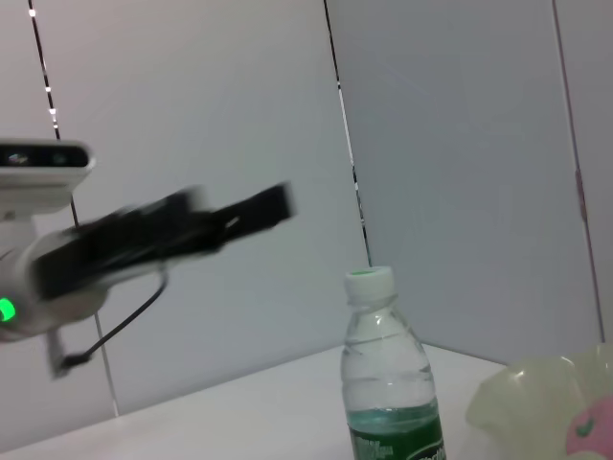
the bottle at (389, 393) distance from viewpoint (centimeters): 35
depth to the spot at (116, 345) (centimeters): 76
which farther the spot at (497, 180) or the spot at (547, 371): spot at (497, 180)
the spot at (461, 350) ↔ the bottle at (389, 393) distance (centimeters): 43
